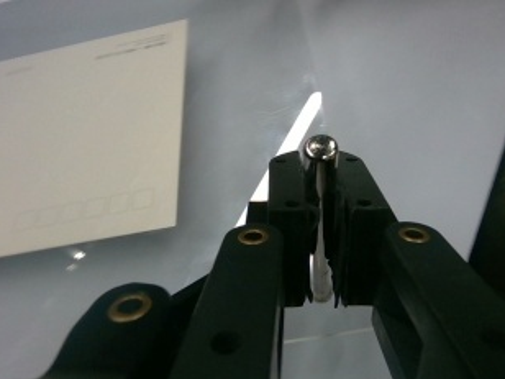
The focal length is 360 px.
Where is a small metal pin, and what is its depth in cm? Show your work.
Location: (320, 150)
Endpoints: (321, 135), (321, 301)
Size in pixels = 301 - 135 = 166 px
Actual size ≈ 4.8 cm
Depth = focal length * actual size / size in pixels = 360 * 4.8 / 166 = 10.4 cm
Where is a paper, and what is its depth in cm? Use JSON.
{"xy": [61, 117], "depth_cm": 21.7}
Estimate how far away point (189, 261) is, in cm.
14.8
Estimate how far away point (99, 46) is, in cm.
24.6
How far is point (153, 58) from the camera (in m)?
0.231
